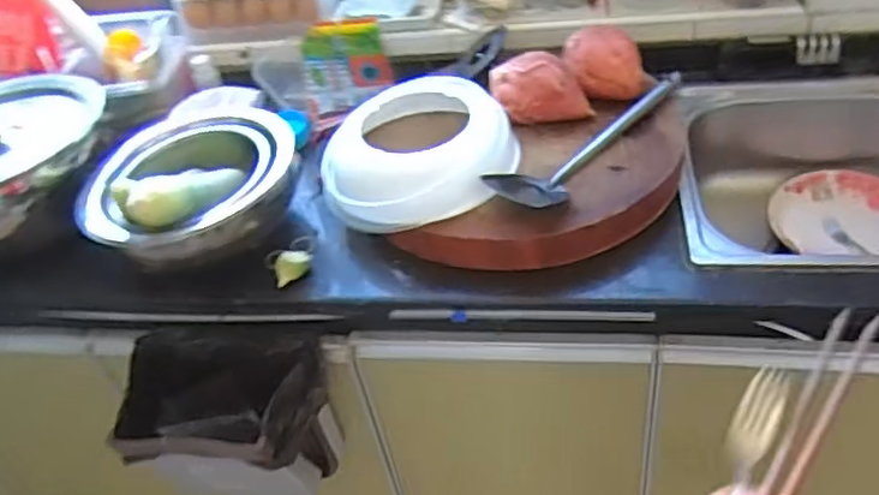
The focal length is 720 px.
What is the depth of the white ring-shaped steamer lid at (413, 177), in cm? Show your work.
Endpoints: (321, 156), (521, 156)
Real size ≈ 25.0 cm
Size in the image = 521 − 321 = 200 px
Distance = focal length × real size / size in the image = 720 × 25.0 / 200 = 90.0 cm
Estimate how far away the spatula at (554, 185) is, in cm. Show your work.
Endpoints: (484, 183), (681, 76)
Real size ≈ 27.1 cm
Size in the image = √((681 − 484)² + (183 − 76)²) = 224 px
Distance = focal length × real size / size in the image = 720 × 27.1 / 224 = 87.1 cm
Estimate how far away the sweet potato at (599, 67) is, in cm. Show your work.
Endpoints: (562, 59), (642, 59)
Real size ≈ 10.4 cm
Size in the image = 642 − 562 = 80 px
Distance = focal length × real size / size in the image = 720 × 10.4 / 80 = 93.6 cm
